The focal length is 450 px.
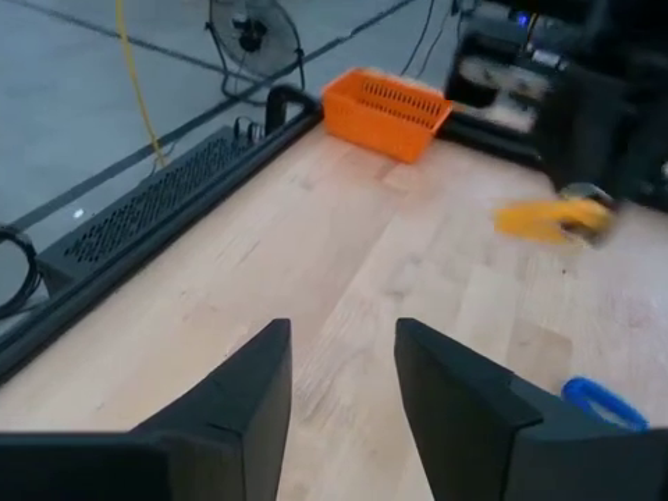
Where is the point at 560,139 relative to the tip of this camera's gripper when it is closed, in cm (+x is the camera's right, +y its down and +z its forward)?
(12.0, -8.0, 14.3)

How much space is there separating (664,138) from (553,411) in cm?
22.3

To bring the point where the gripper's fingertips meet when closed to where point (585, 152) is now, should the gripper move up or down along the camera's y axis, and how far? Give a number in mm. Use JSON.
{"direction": "up", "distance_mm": 69}

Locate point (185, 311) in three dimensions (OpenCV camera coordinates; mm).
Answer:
(-118, 48, 349)

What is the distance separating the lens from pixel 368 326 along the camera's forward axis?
1.218ft

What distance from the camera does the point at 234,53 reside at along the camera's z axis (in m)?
2.44

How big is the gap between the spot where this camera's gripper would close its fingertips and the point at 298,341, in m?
0.24

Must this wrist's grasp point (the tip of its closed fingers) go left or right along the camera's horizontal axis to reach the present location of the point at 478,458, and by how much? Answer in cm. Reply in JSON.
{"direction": "right", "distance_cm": 2.0}

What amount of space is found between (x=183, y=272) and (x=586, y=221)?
0.30 meters

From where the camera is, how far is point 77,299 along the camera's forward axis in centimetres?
32.0

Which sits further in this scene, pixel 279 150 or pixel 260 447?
pixel 279 150

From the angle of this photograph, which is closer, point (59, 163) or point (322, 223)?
point (322, 223)

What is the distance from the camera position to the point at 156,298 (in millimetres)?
354

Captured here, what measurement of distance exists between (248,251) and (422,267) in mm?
165

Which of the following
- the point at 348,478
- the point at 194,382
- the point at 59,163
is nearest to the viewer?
the point at 348,478

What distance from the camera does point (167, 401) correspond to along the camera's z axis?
0.954 ft

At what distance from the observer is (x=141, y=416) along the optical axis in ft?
0.92

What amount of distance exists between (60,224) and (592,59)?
5.712 feet

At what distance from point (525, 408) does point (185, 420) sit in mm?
47

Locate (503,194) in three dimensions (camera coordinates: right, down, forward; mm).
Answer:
(201, -67, 557)

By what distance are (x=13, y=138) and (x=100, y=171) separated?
1.631ft

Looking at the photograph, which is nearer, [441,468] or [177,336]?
[441,468]

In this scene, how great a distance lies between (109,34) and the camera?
2.98 metres

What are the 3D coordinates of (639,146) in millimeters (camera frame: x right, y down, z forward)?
(148, -50, 231)

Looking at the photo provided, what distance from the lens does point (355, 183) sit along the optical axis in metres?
0.53

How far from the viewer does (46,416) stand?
0.878 ft

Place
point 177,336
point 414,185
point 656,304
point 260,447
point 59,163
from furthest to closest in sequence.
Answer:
point 59,163 > point 414,185 > point 656,304 > point 177,336 > point 260,447
